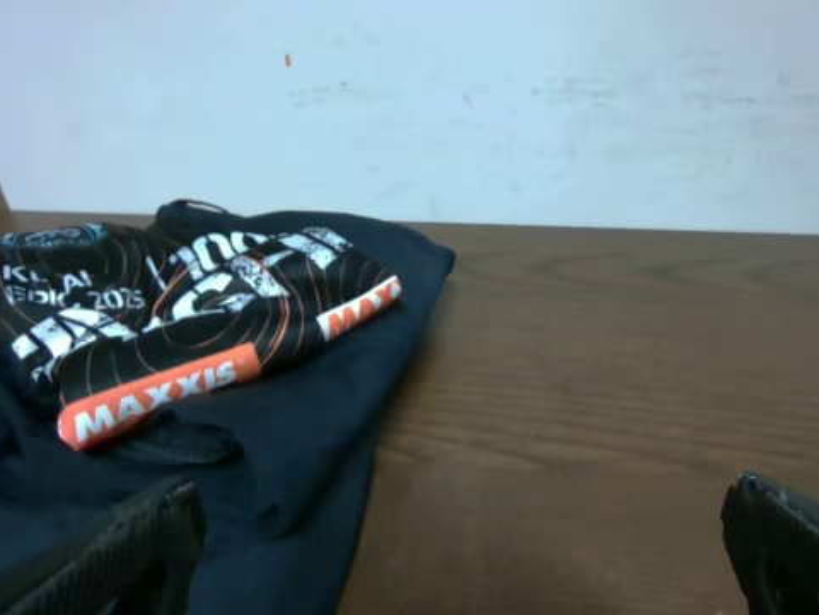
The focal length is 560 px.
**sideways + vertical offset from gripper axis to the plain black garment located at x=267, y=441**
left 84 millimetres / down 83 millimetres

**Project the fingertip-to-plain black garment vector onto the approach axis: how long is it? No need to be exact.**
roughly 116 millimetres

